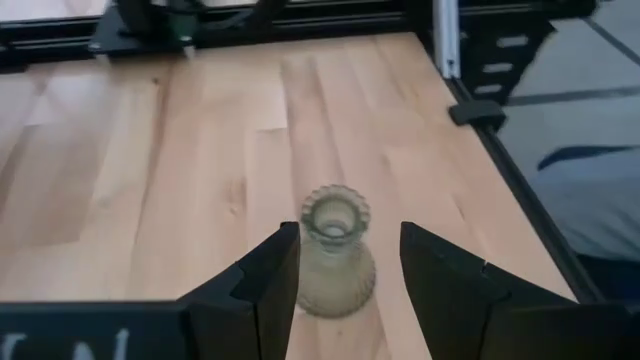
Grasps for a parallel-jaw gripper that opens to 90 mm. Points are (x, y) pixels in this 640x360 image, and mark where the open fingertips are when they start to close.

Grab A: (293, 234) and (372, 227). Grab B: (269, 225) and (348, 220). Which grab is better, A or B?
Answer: A

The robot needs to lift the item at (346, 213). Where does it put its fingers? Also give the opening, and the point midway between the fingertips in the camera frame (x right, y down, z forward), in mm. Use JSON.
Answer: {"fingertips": [[286, 231], [380, 238]], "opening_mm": 59, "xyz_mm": [7, 32, 203]}

